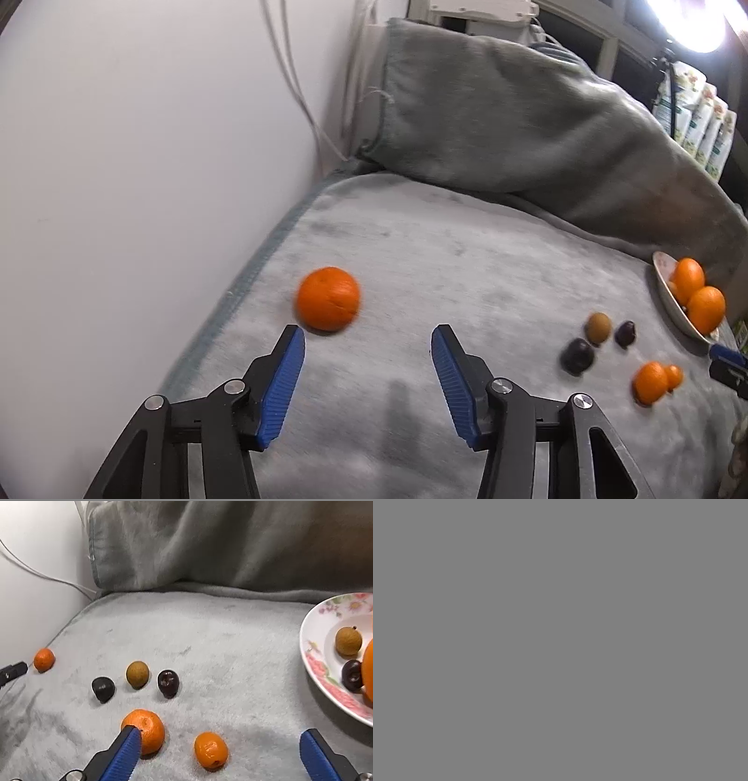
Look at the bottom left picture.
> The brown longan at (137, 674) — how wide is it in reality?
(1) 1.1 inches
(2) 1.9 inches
1
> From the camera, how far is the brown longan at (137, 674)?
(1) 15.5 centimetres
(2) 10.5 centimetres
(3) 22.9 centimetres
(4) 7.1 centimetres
3
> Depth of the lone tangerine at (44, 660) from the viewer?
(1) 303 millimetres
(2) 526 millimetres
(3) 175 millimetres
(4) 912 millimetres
1
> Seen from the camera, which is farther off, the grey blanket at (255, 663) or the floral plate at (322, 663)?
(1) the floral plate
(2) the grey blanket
2
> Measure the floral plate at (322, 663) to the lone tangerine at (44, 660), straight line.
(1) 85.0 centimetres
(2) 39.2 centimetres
2
